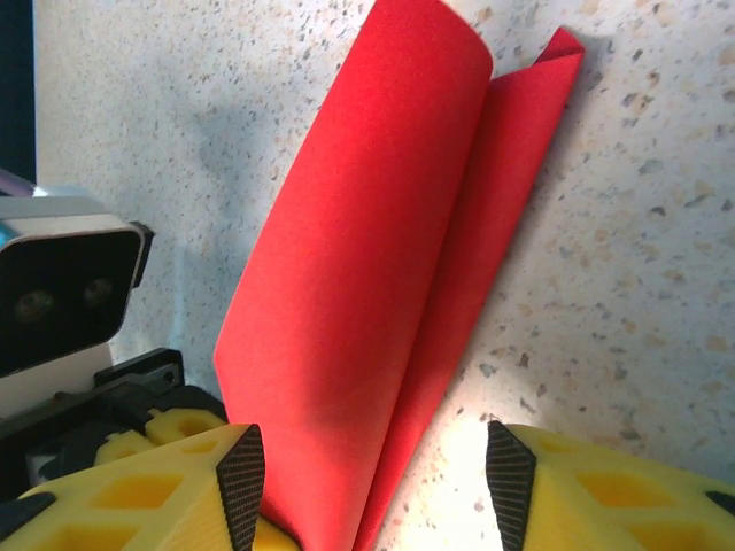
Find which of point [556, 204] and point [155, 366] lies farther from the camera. point [155, 366]
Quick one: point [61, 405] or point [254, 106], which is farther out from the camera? point [254, 106]
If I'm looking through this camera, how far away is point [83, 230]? 11.9 centimeters
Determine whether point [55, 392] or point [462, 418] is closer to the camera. point [462, 418]
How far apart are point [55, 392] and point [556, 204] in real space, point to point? 16.5 centimeters
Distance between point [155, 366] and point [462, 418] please 13.2 centimeters
